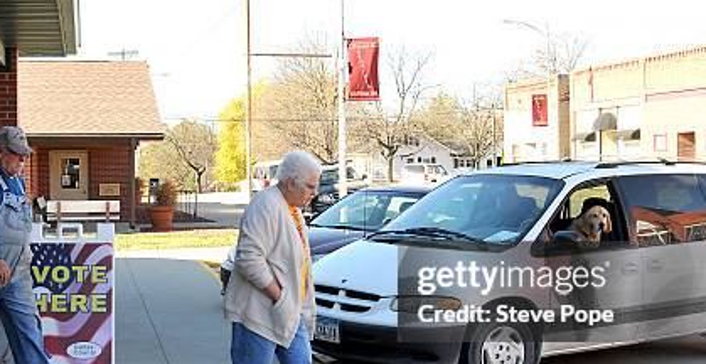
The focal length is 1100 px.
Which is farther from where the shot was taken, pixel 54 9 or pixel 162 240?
pixel 162 240

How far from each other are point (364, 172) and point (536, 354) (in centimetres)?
5473

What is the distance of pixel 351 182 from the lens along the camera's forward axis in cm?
4943

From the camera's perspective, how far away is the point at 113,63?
118ft

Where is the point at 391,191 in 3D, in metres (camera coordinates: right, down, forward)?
(0.50, 0.12, 14.13)

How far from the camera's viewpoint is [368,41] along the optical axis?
2562 centimetres

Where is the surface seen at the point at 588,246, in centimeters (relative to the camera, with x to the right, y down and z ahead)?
(191, 53, 899)

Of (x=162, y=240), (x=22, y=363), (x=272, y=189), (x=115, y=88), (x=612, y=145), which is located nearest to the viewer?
(x=272, y=189)

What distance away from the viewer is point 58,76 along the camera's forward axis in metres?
34.7

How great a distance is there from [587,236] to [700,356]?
2.14 meters

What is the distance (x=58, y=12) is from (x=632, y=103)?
4505 cm

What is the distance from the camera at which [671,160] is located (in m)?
10.3

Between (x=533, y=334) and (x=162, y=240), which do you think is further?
(x=162, y=240)

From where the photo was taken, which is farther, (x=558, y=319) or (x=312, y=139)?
(x=312, y=139)

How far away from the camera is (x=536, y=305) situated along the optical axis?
851 centimetres

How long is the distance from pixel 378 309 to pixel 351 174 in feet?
144

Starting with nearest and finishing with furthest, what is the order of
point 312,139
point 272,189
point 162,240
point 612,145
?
point 272,189, point 162,240, point 612,145, point 312,139

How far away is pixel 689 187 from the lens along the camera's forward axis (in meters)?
9.93

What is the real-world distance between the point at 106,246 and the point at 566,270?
3.57m

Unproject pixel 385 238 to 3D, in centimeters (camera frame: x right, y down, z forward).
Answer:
(27, 48, 938)

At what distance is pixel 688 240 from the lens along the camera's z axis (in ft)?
31.6

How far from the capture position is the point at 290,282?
20.0 ft

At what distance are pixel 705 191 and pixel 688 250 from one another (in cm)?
72
